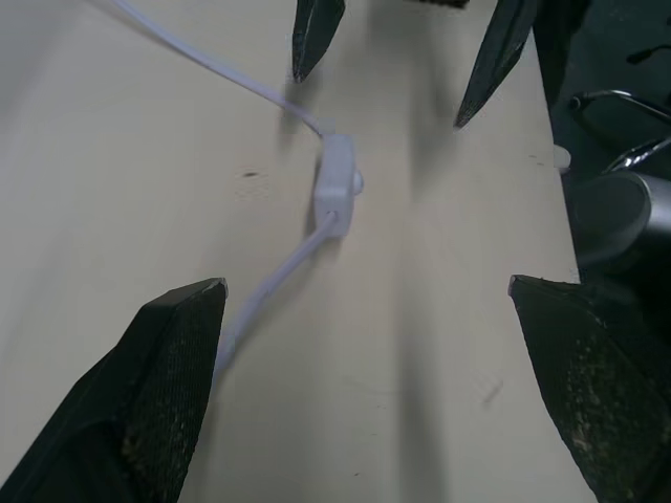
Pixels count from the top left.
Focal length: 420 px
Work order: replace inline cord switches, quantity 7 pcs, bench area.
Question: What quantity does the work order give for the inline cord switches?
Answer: 7 pcs

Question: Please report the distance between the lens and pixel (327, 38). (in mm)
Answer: 181

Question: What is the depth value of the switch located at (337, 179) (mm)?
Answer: 178

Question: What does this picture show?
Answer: Dark gripper fingers are held over a pale tabletop on which a thin white cord with a small inline switch is lying.

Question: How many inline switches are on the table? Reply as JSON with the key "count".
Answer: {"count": 1}

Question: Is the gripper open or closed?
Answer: The gripper is open.

